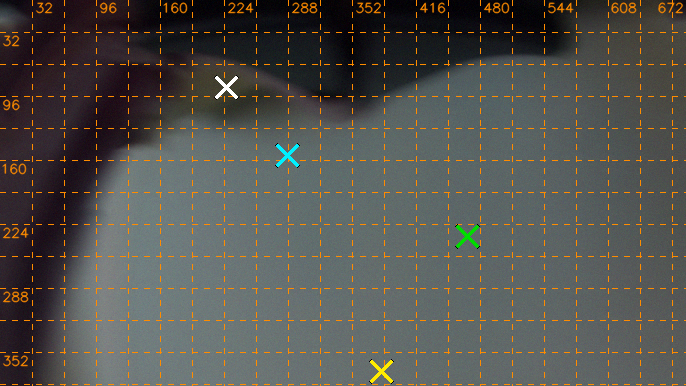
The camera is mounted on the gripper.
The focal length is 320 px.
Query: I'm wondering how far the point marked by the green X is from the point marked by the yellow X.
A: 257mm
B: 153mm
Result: A
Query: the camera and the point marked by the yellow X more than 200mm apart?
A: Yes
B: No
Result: A
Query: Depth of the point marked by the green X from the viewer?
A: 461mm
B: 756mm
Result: A
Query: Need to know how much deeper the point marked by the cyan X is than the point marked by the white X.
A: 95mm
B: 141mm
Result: A
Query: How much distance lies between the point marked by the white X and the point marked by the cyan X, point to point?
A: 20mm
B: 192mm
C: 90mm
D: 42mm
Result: B
